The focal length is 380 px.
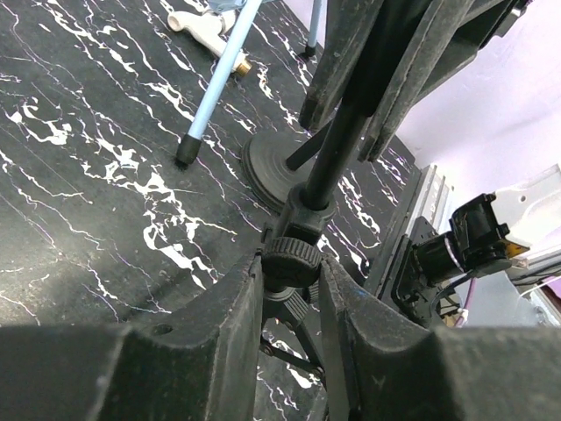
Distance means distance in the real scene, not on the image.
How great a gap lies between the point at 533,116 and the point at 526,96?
0.037m

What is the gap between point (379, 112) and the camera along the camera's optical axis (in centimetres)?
8.9

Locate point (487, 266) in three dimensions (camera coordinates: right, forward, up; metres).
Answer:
(0.258, 0.458, -0.069)

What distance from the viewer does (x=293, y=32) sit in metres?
0.653

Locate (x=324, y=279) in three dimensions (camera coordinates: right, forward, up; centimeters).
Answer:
(1.4, 11.7, -2.1)

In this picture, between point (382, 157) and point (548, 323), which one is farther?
point (548, 323)

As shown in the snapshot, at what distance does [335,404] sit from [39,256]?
0.247 meters

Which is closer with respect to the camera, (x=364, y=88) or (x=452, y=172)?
(x=364, y=88)

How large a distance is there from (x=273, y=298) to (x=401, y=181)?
52.8cm

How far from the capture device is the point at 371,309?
8.8 centimetres

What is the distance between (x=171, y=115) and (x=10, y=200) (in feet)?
0.568

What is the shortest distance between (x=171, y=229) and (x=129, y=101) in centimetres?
13.6

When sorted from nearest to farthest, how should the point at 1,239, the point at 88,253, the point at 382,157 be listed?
the point at 1,239, the point at 88,253, the point at 382,157

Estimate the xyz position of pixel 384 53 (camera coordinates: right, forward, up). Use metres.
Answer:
(0.025, 0.089, 0.037)

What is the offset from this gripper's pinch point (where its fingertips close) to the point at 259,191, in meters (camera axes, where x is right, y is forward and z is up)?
(-0.027, 0.265, 0.039)

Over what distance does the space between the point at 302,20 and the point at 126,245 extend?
0.575m

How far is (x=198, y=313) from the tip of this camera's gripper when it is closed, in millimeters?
67

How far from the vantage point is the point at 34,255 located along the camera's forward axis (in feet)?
0.853

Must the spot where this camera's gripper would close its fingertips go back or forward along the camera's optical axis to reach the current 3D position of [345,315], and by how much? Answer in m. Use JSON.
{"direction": "back", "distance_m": 0.064}

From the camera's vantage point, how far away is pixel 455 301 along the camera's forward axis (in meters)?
0.575

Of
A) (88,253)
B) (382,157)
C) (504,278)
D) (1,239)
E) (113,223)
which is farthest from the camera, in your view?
(504,278)

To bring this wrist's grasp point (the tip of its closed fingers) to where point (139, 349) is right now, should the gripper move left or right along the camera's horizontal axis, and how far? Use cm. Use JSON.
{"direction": "left", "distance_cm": 1.8}

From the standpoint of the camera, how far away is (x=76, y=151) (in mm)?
313

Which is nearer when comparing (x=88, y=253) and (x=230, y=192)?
(x=88, y=253)

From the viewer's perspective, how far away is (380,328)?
7.5 centimetres

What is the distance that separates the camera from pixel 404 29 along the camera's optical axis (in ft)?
0.283

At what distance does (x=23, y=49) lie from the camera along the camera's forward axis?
0.325 meters
